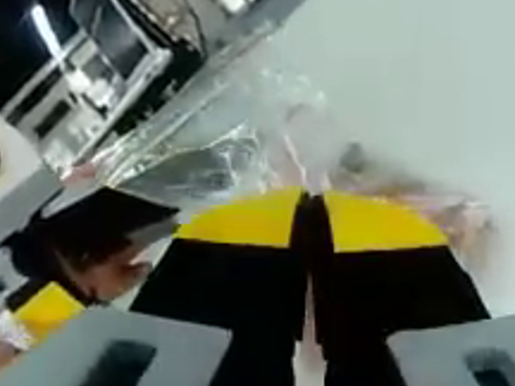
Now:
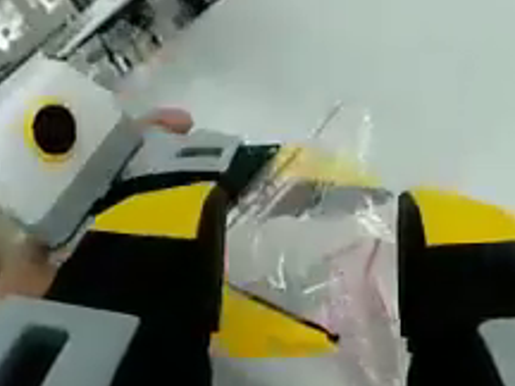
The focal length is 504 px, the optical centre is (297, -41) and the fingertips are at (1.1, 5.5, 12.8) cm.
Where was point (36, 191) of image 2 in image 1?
out of view
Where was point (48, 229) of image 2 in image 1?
out of view
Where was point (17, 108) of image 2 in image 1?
out of view
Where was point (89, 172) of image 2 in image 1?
[15, 200]
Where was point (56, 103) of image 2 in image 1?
out of view
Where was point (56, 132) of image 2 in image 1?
out of view
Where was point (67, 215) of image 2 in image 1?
out of view
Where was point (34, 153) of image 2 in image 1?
out of view
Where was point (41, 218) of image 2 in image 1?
out of view
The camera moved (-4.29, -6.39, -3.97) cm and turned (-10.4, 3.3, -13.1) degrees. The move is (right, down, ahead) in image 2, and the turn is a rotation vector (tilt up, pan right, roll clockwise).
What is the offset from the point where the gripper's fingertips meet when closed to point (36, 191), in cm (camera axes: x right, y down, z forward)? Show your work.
In image 1: out of view, so can't triangulate
Estimated depth ≈ 18.7 cm
Right of the camera ≈ -11.7 cm
Down from the camera ≈ 10.5 cm
From the fingertips = (right, down, depth) − fingertips = (-11.7, 10.5, 18.7) − (1.1, 5.5, 12.8) = (-12.8, 5.0, 5.9) cm
Is that point where the fingertips would close? no
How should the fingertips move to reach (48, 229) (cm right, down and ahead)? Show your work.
In image 1: out of view, so can't triangulate
Estimated depth ≈ 18.7 cm
Right of the camera ≈ -11.5 cm
Down from the camera ≈ 12.5 cm
From the fingertips = (right, down, depth) − fingertips = (-11.5, 12.5, 18.7) − (1.1, 5.5, 12.8) = (-12.6, 7.0, 5.9) cm
Is that point where the fingertips would close? no
